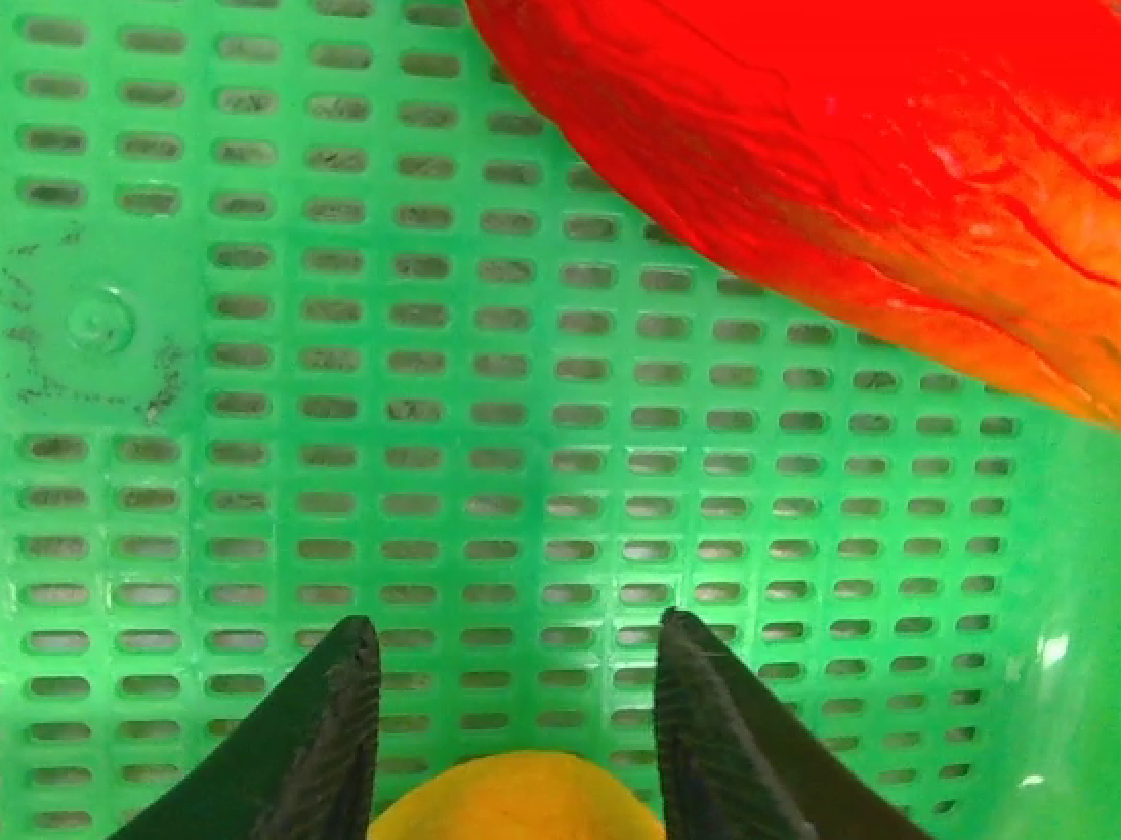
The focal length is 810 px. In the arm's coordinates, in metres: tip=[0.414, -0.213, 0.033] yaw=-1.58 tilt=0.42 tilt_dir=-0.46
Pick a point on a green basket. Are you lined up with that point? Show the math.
Green basket: pixel (257, 334)
Where the gripper would land: (490, 595)
Offset right in the image ≈ -0.031 m
Offset up in the image ≈ 0.039 m
Image right, in the arm's axes = (cos(yaw), sin(yaw)) = (cos(-1.58), sin(-1.58)) = (-0.009, -1.000)
Image up, in the arm's axes = (-sin(yaw), cos(yaw)) = (1.000, -0.009)
Move = offset right × image right + offset up × image up = -0.031 × (-0.009, -1.000) + 0.039 × (1.000, -0.009) = (0.039, 0.031) m
Target = tip + move = (0.414, -0.213) + (0.039, 0.031) = (0.453, -0.182) m
Distance to move = √(0.039² + 0.031²) = 0.050 m
Lined up (within 0.02 m)? 0.050 ≥ 0.02, so no
